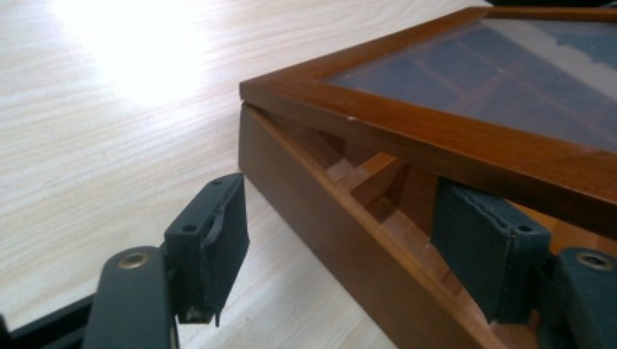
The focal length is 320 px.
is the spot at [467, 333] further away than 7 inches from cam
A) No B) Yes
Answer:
A) No
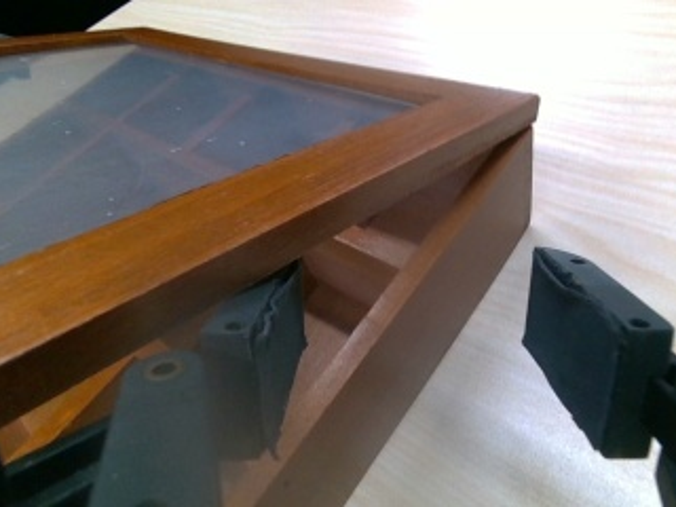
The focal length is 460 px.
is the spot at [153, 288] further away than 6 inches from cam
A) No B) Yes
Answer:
A) No
